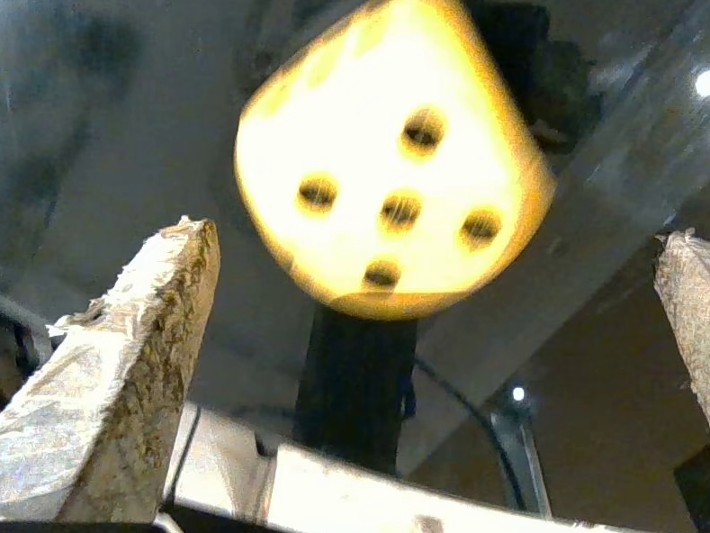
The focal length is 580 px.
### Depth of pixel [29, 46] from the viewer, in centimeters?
13.9 centimeters.

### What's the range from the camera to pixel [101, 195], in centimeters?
17.0 centimeters.

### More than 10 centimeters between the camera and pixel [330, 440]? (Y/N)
Y.

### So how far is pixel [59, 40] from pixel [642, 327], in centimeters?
18.5 centimeters.

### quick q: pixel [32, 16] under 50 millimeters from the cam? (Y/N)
N.

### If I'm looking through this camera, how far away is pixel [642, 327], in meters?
0.187 meters.

